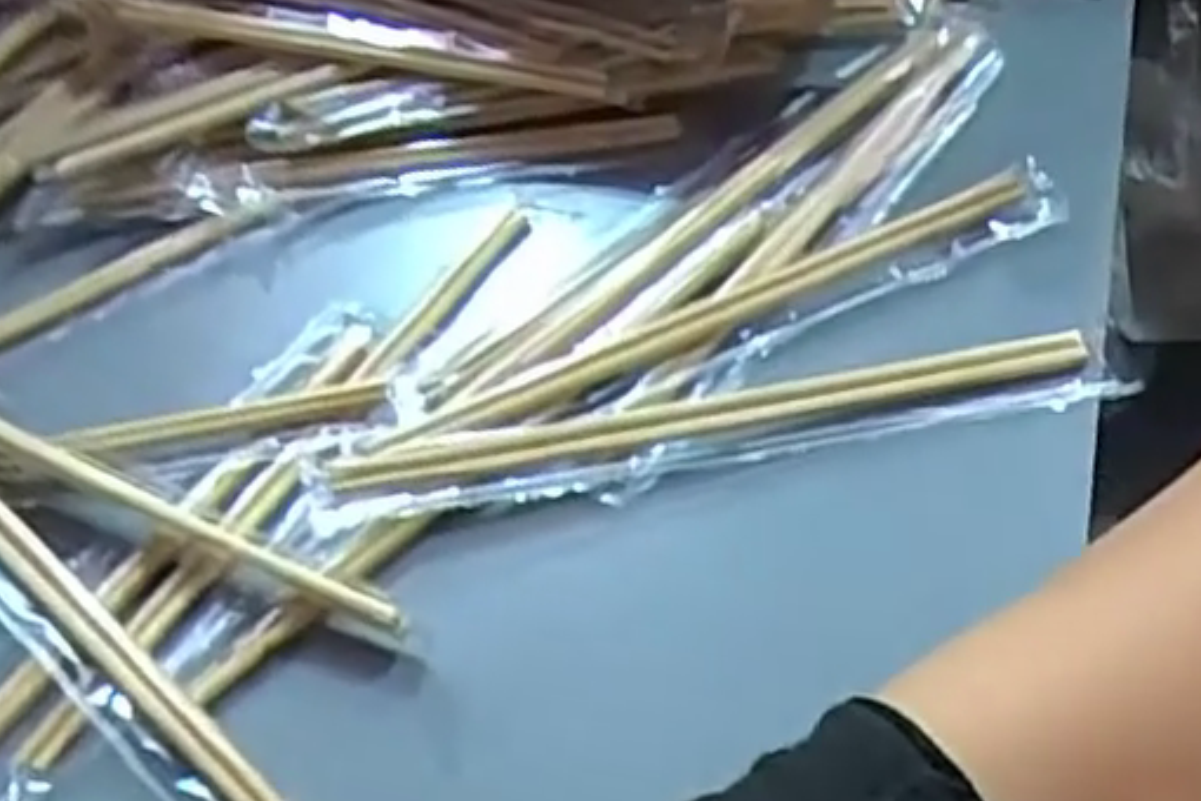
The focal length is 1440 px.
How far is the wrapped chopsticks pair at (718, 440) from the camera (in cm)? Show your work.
Edge pixels: (318, 503), (1102, 371)
Actual size ~ 25.0 cm
Size in the image = sqrt((1102 - 318)**2 + (503 - 371)**2) = 795 px
Distance = focal length * actual size / size in the image = 1440 * 25.0 / 795 = 45.3 cm
